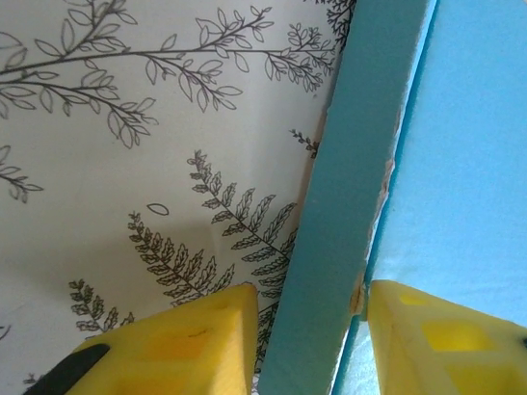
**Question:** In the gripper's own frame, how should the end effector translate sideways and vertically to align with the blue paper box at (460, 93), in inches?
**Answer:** Shift 1.5 inches to the right and 1.8 inches up.

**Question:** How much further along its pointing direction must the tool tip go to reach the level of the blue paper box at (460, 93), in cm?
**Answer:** About 3.0 centimetres.

